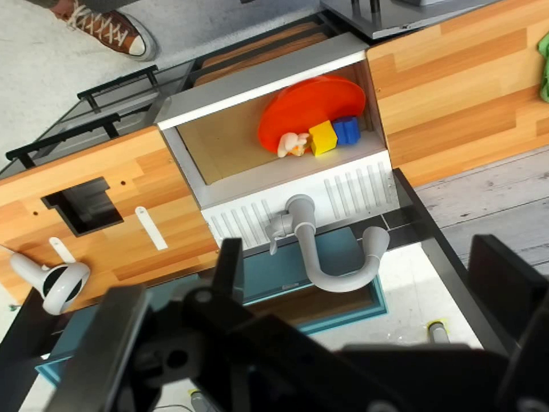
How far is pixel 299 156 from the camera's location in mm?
755

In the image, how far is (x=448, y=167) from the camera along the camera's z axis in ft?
2.308

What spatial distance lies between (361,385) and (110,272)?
792 mm

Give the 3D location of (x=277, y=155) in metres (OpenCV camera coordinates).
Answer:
(0.005, -0.093, 0.769)

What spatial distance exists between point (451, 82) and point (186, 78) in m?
0.548

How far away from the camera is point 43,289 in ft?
2.457

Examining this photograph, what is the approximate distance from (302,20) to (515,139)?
633mm

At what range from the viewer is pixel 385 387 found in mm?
76

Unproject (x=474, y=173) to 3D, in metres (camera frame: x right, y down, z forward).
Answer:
(0.346, -0.056, 0.713)

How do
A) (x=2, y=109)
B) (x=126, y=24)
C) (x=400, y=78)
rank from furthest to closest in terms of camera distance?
(x=2, y=109) → (x=126, y=24) → (x=400, y=78)

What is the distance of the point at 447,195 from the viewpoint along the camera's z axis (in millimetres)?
697

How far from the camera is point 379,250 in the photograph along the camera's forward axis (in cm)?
60.3

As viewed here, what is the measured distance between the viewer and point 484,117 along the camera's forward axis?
65.9cm

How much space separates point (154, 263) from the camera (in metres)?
0.785

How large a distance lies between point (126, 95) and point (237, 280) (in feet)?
3.199

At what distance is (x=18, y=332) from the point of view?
71.5 cm

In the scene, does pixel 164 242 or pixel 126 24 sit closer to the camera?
pixel 164 242

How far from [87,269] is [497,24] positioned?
2.559 feet

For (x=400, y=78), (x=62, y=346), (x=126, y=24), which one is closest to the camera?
(x=400, y=78)

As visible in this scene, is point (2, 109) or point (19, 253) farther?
point (2, 109)

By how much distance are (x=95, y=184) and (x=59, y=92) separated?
64.5cm

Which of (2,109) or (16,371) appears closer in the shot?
(16,371)

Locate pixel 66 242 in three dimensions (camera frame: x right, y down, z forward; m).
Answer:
(-0.368, 0.065, 0.756)
